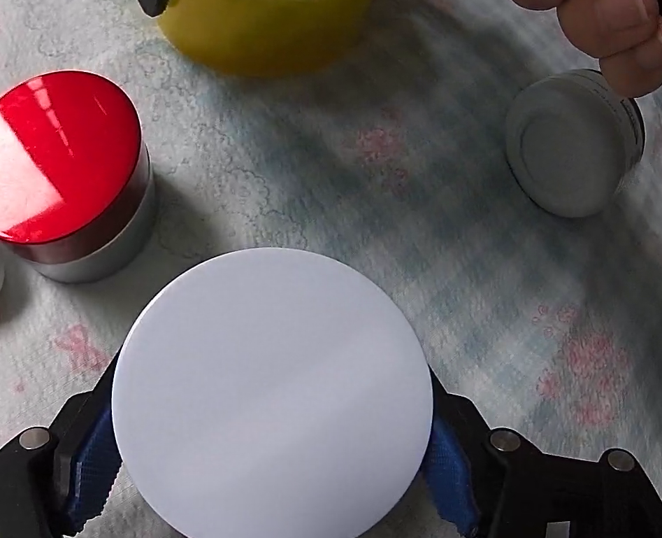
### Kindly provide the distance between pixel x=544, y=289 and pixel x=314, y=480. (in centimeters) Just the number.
11

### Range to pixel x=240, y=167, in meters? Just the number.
0.14

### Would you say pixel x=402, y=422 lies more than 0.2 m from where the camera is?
no

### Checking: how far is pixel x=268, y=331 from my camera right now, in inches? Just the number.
3

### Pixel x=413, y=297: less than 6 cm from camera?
no

